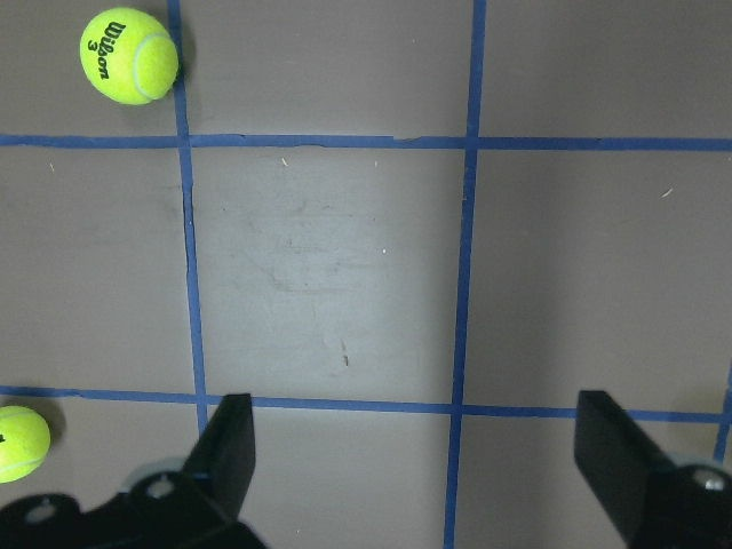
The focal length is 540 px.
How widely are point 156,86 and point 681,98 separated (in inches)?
15.77

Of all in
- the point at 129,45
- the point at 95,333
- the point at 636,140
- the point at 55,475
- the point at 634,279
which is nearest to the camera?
the point at 129,45

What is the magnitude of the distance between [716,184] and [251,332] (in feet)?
1.343

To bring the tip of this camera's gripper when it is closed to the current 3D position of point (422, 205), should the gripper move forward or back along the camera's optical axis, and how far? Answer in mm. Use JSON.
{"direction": "forward", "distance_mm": 286}

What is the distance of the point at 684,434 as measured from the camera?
48.2cm

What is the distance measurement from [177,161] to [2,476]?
0.314 meters

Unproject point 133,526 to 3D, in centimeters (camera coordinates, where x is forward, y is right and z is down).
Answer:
(8.9, -4.1, 4.3)

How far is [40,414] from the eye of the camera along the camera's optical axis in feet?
1.687

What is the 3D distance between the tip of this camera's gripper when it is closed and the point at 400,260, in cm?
30.3

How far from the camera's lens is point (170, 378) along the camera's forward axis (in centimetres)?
49.8

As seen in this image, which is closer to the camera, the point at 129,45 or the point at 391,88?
the point at 129,45

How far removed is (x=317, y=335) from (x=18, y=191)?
0.288 metres

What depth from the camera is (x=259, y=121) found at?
0.437m

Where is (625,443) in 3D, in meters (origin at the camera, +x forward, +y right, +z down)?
(0.115, 0.054, 0.037)

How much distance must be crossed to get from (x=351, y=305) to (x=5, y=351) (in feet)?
1.090

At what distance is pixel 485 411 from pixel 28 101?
476mm

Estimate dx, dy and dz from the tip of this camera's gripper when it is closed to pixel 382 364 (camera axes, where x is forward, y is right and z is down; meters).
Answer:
(0.323, -0.005, 0.044)

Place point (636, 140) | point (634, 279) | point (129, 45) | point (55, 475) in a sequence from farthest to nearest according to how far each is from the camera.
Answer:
1. point (55, 475)
2. point (634, 279)
3. point (636, 140)
4. point (129, 45)

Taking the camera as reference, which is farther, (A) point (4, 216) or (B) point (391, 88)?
(A) point (4, 216)

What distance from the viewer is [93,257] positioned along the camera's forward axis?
0.474 m

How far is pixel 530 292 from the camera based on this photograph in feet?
1.504

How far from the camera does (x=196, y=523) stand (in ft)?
0.278

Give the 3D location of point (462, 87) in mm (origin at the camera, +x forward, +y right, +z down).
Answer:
(421, 69, -146)

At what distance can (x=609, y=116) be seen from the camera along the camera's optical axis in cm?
42.0

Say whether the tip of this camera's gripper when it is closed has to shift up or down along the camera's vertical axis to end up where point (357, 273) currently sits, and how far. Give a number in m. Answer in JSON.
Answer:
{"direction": "up", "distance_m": 0.038}

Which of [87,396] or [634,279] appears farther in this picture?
[87,396]

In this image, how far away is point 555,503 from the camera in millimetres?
506
